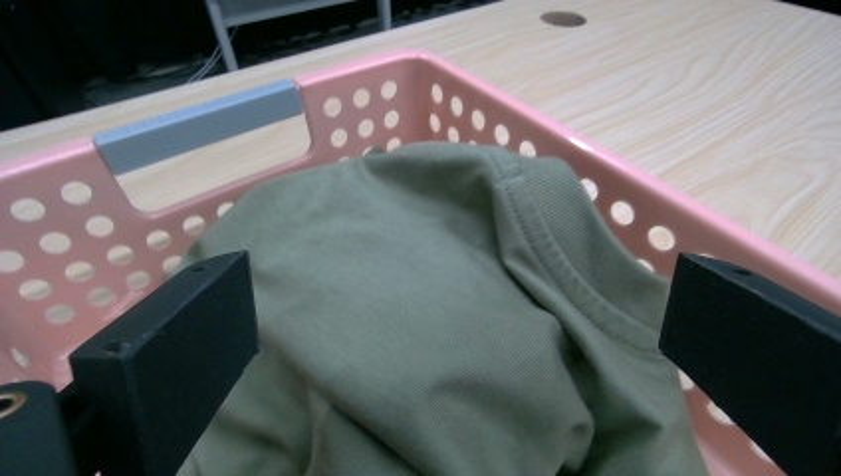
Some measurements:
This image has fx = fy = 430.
Work out how far the garment is from the camera's viewpoint. Answer in cm. Use a full sentence. Seen from the camera, the garment lies at a depth of 12 centimetres.
What's the span of the grey handle strip along its longest direction? Answer in cm. Use a full sentence. The overall length of the grey handle strip works out to 8 centimetres.
I want to know how far the grey handle strip is from the camera. Answer in cm. Use a full sentence. From the lens, the grey handle strip is about 17 centimetres away.
